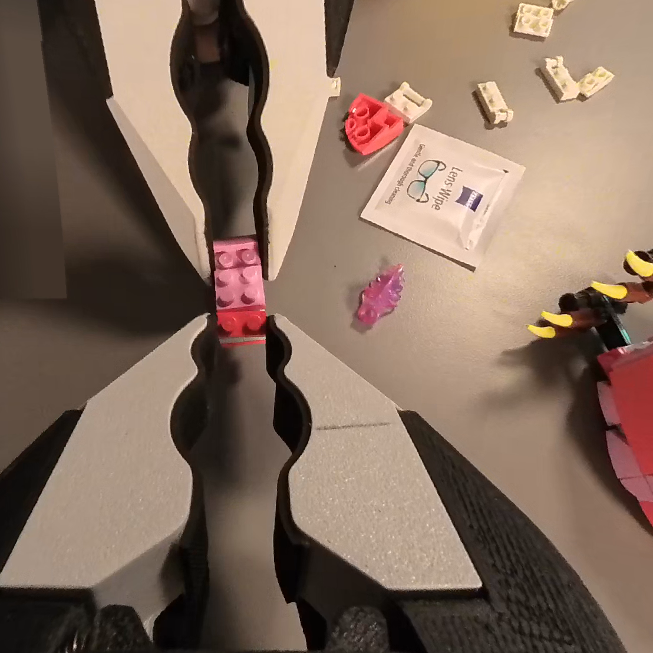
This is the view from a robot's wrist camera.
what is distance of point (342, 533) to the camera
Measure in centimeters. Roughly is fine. Roughly 7 centimeters.
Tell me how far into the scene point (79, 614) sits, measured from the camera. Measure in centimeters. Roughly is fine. Roughly 5 centimeters.
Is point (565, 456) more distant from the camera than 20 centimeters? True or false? false
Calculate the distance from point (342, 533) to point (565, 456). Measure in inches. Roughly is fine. approx 5 inches
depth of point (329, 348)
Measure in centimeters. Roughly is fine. Approximately 18 centimeters.
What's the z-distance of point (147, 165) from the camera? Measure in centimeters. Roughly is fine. It's 14 centimeters away.
